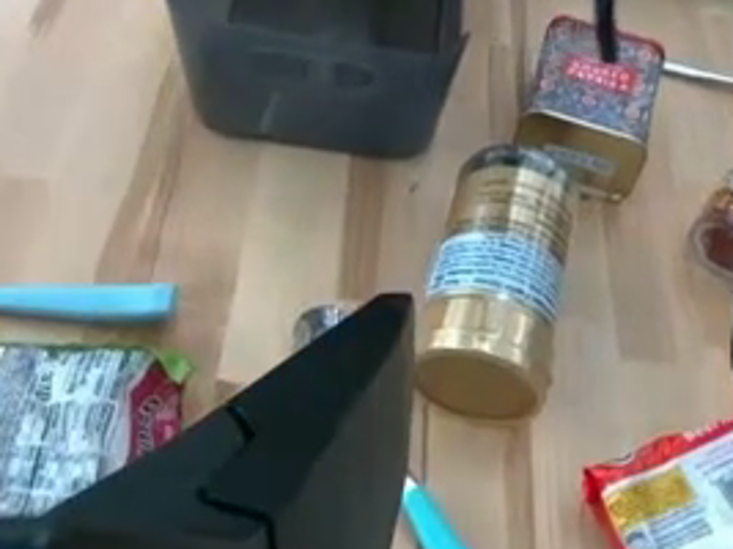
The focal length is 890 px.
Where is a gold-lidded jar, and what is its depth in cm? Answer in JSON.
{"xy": [492, 308], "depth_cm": 34.5}
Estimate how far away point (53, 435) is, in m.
0.301
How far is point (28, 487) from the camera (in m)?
0.288
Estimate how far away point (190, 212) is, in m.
0.414
